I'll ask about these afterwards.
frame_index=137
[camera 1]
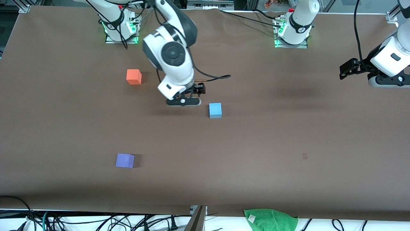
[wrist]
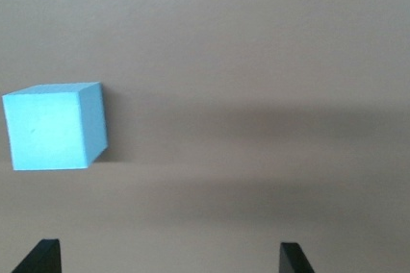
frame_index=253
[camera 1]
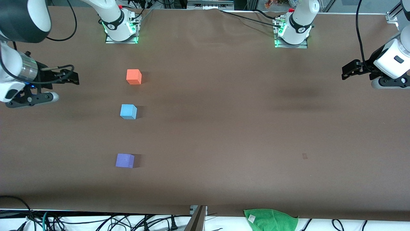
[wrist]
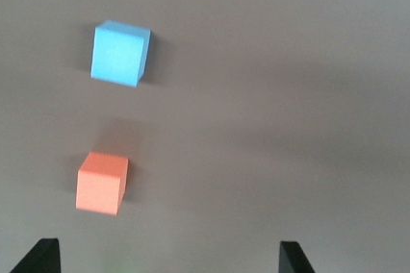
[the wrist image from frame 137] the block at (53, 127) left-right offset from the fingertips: Left by 9.7 cm.
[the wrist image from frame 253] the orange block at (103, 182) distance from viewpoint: 52.4 cm.
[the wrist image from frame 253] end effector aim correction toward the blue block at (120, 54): Left by 8.0 cm and up by 9.8 cm.
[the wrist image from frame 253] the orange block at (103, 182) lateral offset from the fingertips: Left by 11.9 cm.
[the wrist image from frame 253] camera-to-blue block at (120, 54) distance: 45.6 cm.
